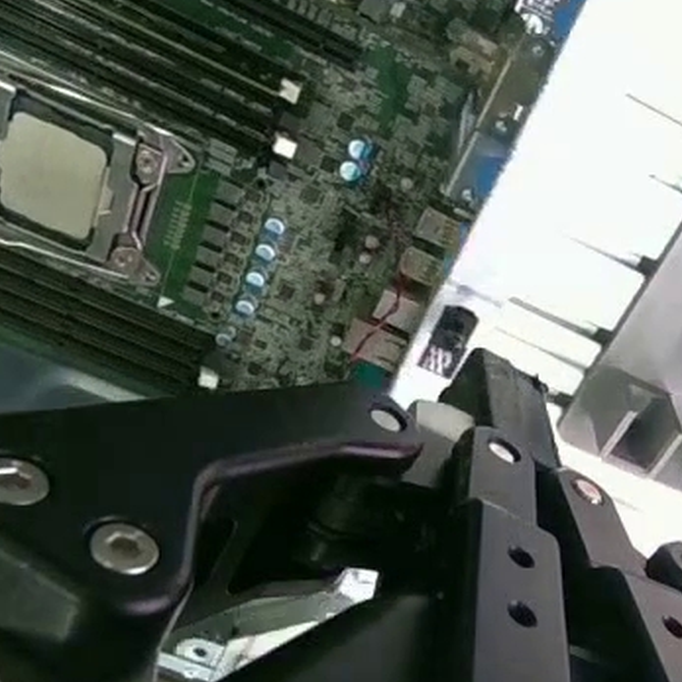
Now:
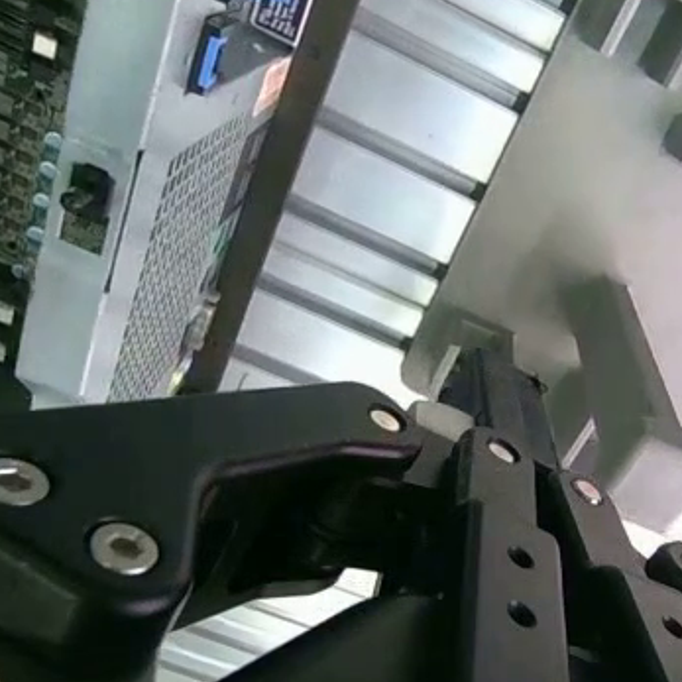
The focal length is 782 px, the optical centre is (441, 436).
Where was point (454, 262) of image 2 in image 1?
[621, 330]
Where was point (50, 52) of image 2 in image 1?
[289, 152]
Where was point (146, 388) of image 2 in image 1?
hidden
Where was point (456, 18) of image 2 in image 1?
[646, 116]
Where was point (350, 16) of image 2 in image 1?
hidden
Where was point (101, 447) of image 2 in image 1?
on the gripper
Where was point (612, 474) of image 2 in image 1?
out of view
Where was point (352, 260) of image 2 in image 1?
[525, 327]
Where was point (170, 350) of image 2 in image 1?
hidden
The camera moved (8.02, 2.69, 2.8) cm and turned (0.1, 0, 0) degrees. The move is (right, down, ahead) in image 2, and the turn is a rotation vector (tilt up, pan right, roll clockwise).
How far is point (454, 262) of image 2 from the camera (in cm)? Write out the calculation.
Match in image 1: (621, 330)
Lens distortion: small
Without the rotation = (621, 330) rotated by (-0.1, 0, 0) degrees = (621, 331)
Disparity in x = 621 − 454 = 167 px
Pixels from centre = 621 − 441 = 180 px
Depth = (focal length × move right − pixels from centre × move ahead) ÷ disparity = (782 × 8.02 − 180 × 2.8) ÷ 167 = (6271.64 − 504) ÷ 167 = 5767.64 ÷ 167 = 34.5 cm
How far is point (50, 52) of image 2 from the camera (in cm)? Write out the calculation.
Match in image 1: (289, 152)
Lens distortion: small
Without the rotation = (289, 152) rotated by (-0.1, 0, 0) degrees = (289, 154)
Disparity in x = 289 − 50 = 239 px
Pixels from centre = 289 − 441 = -152 px
Depth = (focal length × move right − pixels from centre × move ahead) ÷ disparity = (782 × 8.02 − (-152) × 2.8) ÷ 239 = (6271.64 − (-425.6)) ÷ 239 = 6697.24 ÷ 239 = 28.0 cm
